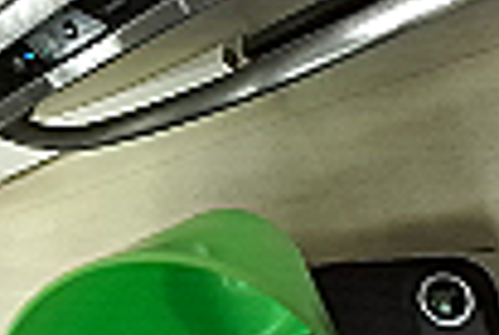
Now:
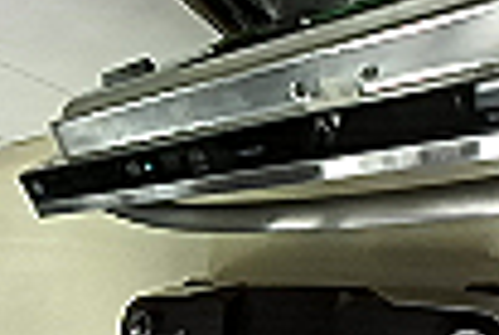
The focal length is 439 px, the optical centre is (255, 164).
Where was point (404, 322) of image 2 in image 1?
[373, 277]
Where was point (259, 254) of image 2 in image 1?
hidden
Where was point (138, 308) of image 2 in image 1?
hidden
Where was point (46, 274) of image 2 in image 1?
hidden
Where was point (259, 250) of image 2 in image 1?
hidden
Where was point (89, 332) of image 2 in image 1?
out of view
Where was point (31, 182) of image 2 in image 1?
out of view
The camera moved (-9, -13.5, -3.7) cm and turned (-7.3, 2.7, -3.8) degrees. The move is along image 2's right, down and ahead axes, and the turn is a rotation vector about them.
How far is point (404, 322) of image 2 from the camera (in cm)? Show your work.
Match in image 1: (373, 277)
Lens distortion: small
With the camera's turn undone = (373, 277) rotated by (7.3, -2.7, 3.8) degrees = (343, 225)
Disparity in y = 225 - 322 = -97 px
Pixels from centre = 225 - 164 = 61 px
Depth = (focal length * move down - pixels from centre * move ahead) / disparity = (439 * (-13.5) - 61 * (-3.7)) / (-97) = (-5926.5 - (-225.7)) / (-97) = -5700.8 / (-97) = 58.8 cm
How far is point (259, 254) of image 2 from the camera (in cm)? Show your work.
Match in image 1: hidden, so can't triangulate
Depth ~ 101.9 cm
